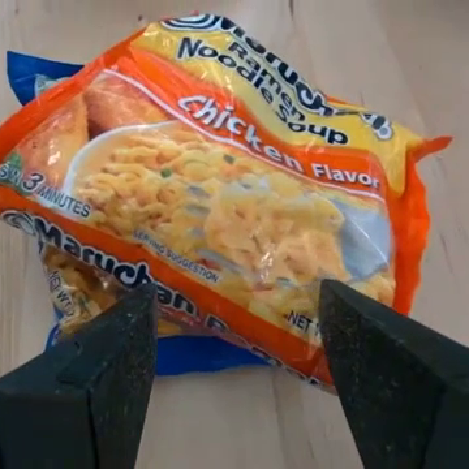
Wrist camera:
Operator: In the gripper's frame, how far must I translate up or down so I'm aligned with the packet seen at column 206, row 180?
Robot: Up: 2.9 centimeters.
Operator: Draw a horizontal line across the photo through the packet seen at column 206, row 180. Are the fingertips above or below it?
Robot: Below.
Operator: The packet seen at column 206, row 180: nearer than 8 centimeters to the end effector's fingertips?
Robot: Yes.
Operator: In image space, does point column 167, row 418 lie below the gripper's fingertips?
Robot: Yes.
